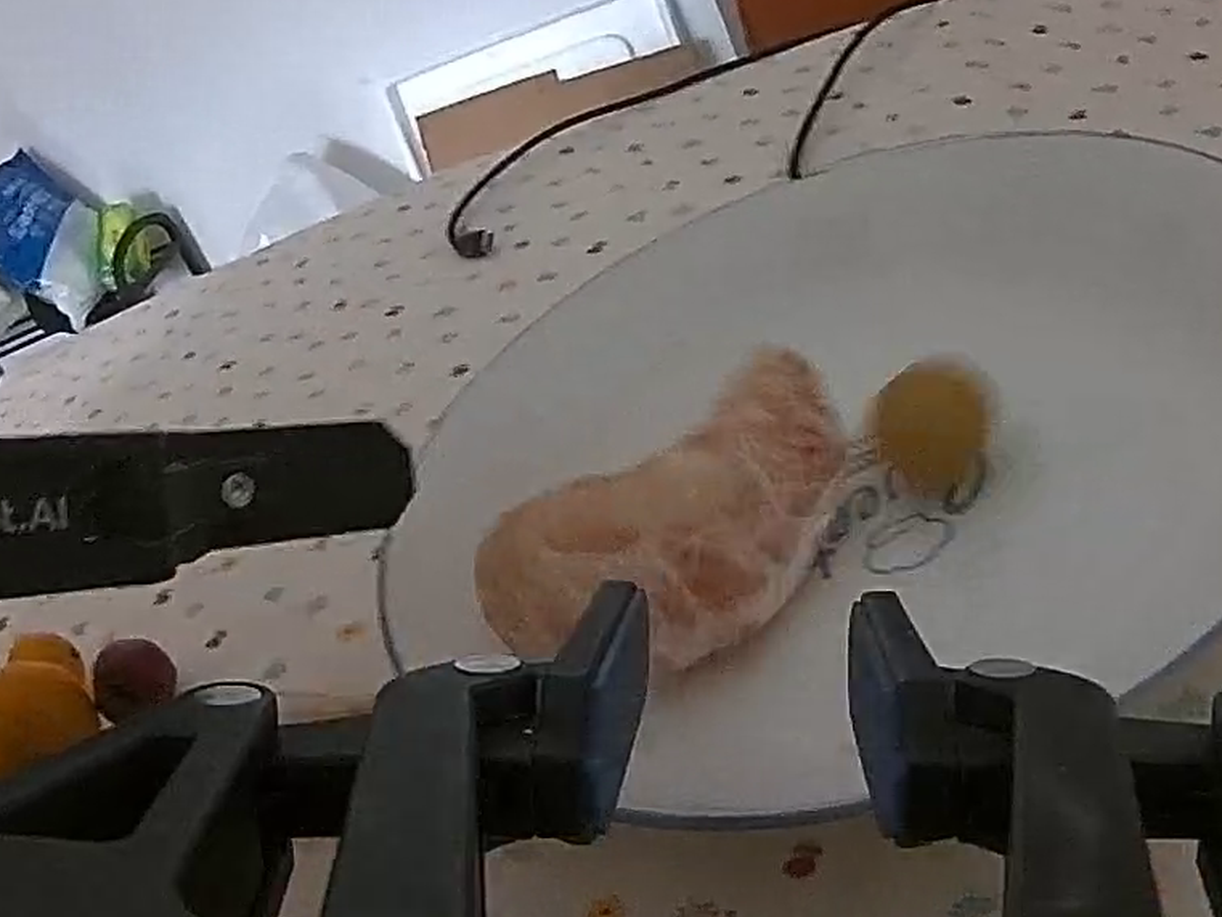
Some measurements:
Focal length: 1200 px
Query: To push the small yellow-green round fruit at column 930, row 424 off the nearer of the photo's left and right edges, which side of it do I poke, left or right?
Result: left
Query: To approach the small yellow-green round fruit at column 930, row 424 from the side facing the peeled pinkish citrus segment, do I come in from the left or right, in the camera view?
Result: left
